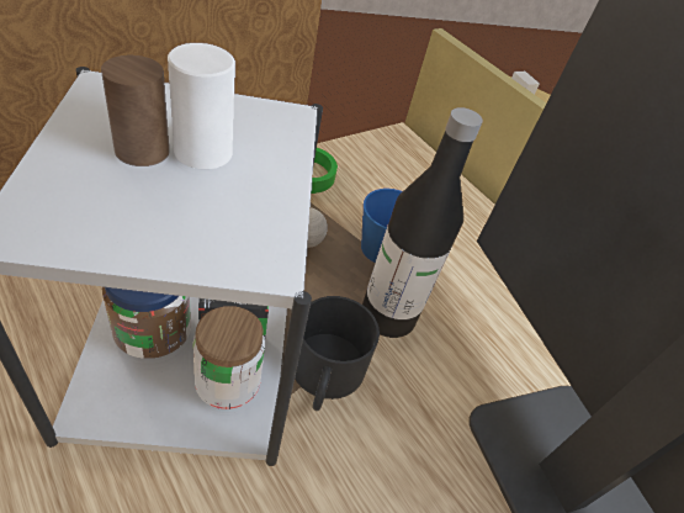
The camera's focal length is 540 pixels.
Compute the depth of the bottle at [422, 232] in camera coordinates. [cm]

The camera is 56.0 centimeters from the bottle at [422, 232].

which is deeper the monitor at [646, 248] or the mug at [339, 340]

The mug.

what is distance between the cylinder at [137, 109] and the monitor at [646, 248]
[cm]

About 43.0 centimeters.

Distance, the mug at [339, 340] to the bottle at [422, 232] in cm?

I get 19.0 centimeters.

